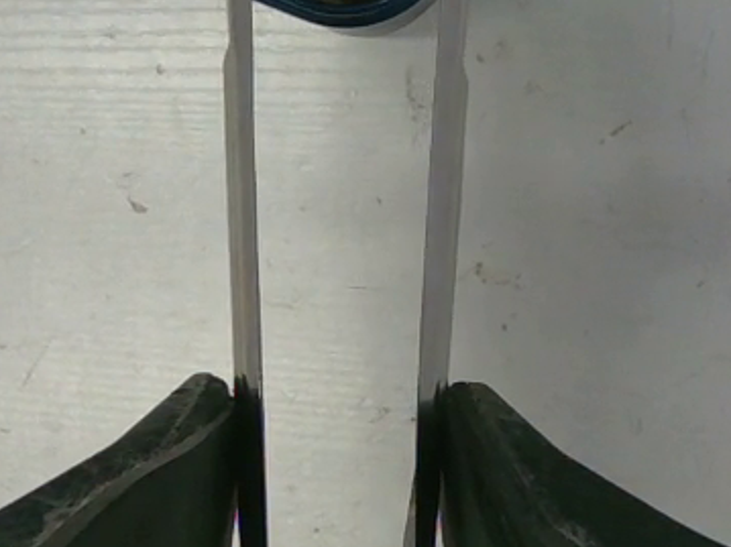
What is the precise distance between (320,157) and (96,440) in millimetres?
105

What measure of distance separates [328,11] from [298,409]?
120mm

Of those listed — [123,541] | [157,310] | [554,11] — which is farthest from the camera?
[157,310]

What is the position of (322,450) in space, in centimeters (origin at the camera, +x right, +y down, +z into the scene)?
(-1.2, 5.0, 25.0)

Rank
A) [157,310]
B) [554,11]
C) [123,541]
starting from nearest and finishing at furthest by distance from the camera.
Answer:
[123,541] < [554,11] < [157,310]

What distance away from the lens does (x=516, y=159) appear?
229mm

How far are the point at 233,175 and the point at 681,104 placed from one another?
0.381 ft

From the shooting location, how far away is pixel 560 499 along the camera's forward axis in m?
0.090

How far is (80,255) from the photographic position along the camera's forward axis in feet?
0.793

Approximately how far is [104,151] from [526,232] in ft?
0.373

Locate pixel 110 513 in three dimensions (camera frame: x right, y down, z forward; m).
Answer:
(-0.024, 0.023, 0.083)

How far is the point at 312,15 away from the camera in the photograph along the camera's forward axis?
169 mm

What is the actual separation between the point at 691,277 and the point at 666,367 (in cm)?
2.5

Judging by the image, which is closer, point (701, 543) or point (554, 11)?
point (701, 543)

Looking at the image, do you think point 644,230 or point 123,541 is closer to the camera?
point 123,541

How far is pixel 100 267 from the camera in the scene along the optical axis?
24.2 cm

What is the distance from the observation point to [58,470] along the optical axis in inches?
10.10

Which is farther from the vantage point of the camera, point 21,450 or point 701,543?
point 21,450

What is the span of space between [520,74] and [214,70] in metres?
0.078

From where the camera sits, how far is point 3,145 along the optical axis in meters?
0.236

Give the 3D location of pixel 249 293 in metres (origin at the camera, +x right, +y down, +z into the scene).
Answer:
(-0.031, 0.006, 0.240)

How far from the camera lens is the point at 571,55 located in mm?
222

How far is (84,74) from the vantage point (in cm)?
23.1
